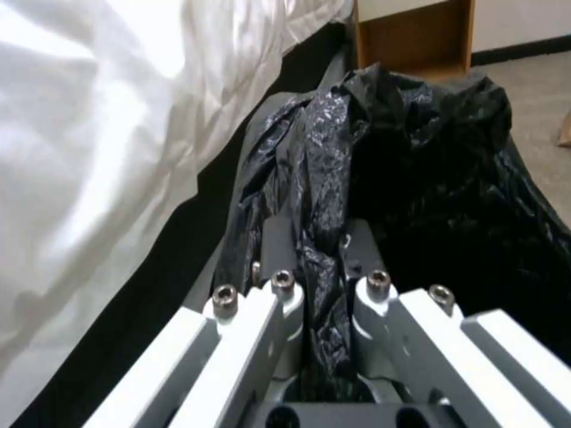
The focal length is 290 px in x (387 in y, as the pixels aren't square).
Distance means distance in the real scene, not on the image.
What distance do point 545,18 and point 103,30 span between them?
1605mm

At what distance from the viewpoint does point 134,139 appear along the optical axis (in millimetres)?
267

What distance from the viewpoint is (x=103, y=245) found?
25.2 cm

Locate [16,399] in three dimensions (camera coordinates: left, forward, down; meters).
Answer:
(0.193, 0.207, 0.101)

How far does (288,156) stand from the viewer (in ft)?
0.465

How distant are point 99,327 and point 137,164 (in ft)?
0.425

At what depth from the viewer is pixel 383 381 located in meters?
0.094

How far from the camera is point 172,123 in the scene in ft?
0.988

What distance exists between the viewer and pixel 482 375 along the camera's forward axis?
0.197ft

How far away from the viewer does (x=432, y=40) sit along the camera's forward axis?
1.262 metres

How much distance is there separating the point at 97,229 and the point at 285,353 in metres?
0.219

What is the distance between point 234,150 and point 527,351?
19.14 inches

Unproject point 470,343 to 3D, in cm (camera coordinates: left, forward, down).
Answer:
(-4.3, 6.7, 2.3)

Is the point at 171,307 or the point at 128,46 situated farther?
the point at 171,307

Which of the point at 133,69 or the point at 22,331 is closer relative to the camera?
the point at 22,331

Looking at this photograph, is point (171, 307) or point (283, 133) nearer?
point (283, 133)

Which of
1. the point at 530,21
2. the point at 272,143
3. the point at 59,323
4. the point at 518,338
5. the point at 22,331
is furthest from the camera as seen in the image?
the point at 530,21

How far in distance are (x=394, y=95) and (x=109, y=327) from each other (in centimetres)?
31.0

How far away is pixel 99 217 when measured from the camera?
0.243 meters

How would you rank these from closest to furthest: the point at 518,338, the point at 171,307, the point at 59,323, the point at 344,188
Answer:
the point at 518,338, the point at 344,188, the point at 59,323, the point at 171,307

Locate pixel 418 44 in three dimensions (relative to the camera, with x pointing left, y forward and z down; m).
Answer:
(-0.607, 1.306, -0.574)

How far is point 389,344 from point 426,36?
1465 mm

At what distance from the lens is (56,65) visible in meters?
0.219
